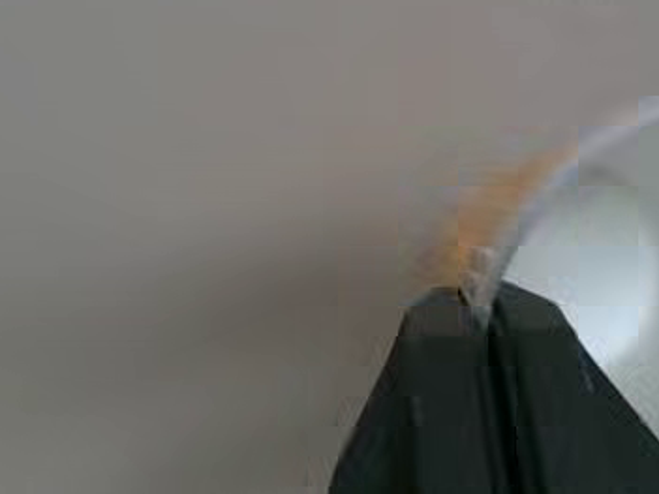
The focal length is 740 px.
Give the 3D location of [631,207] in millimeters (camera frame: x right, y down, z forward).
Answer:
(57, -7, 134)

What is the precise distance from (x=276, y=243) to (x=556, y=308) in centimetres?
9.7

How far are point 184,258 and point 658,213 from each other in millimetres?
97

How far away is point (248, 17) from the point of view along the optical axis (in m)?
0.161

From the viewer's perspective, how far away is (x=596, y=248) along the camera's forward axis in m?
0.138

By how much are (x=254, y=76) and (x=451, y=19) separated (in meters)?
0.058

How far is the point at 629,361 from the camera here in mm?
141

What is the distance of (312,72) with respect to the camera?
171mm

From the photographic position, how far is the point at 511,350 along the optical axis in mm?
73

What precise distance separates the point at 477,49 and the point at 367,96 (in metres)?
0.037

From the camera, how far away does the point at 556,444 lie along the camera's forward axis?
2.51 inches

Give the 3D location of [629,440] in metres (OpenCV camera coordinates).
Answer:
(0.027, 0.018, 0.066)

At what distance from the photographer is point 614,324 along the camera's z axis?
0.141 m

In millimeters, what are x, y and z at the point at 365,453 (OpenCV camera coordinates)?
(3, 19, 68)

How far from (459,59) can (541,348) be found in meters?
0.132

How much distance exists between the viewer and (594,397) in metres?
0.069

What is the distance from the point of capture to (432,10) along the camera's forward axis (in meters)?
0.185

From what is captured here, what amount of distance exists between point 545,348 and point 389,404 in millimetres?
17
